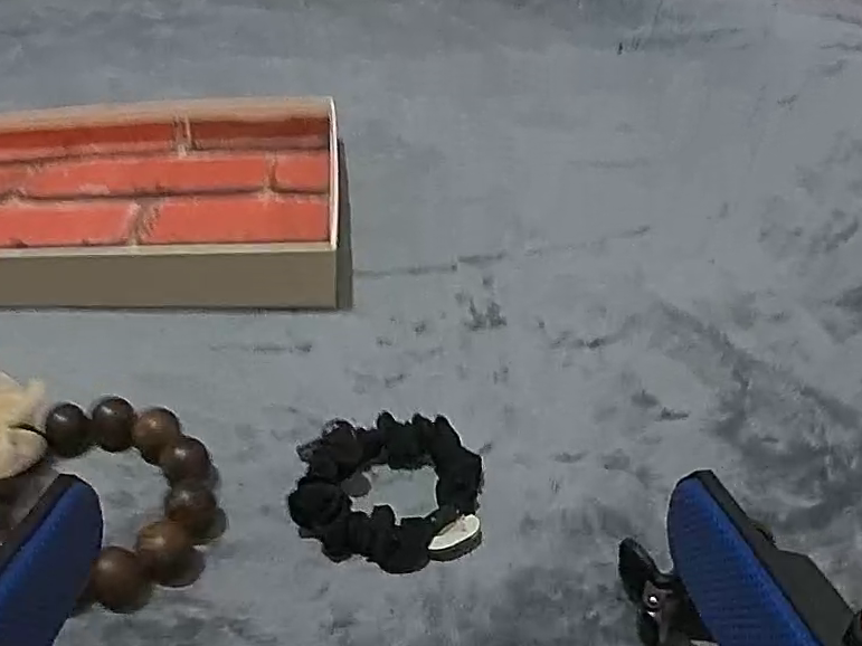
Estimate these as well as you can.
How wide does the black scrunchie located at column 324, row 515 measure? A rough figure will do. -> 0.06 meters wide.
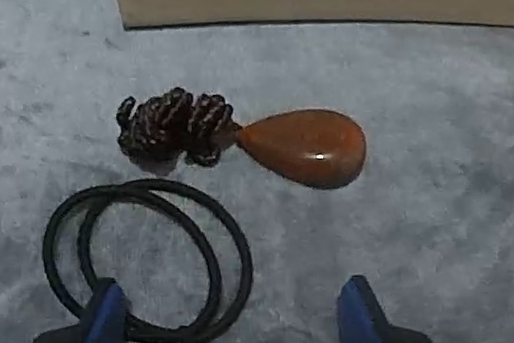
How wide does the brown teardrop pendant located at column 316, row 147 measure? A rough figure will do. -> 0.02 meters wide.
